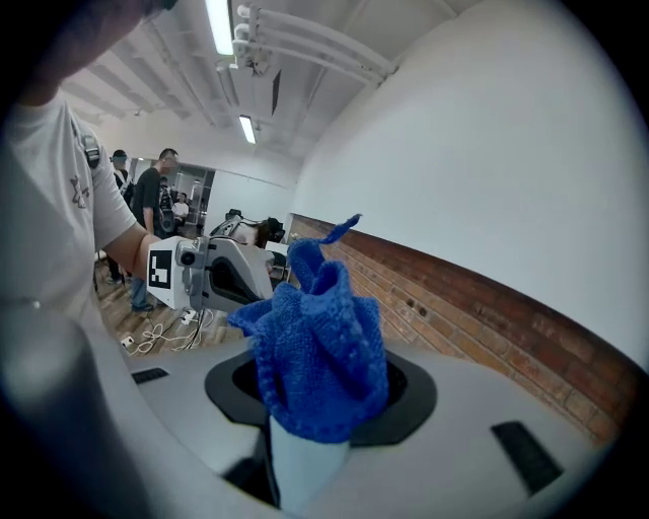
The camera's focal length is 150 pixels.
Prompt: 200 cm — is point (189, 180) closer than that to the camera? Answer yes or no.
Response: no

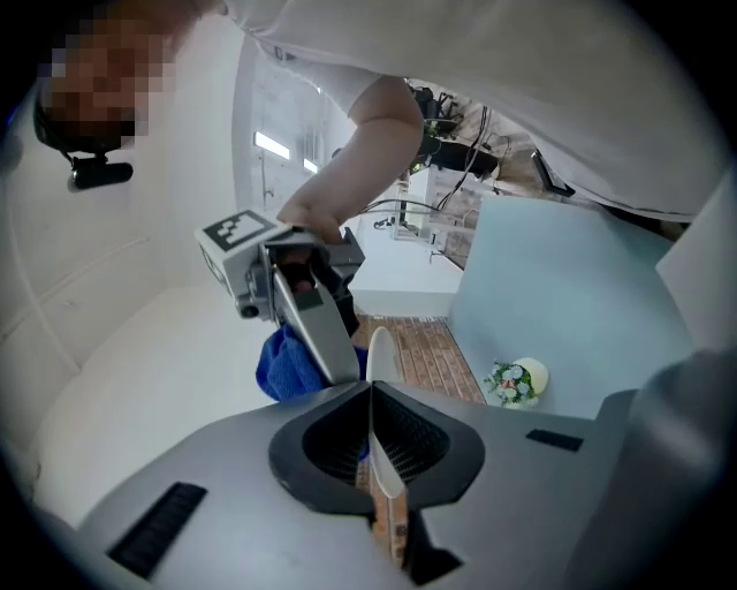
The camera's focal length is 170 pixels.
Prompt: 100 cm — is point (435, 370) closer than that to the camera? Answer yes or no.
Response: yes

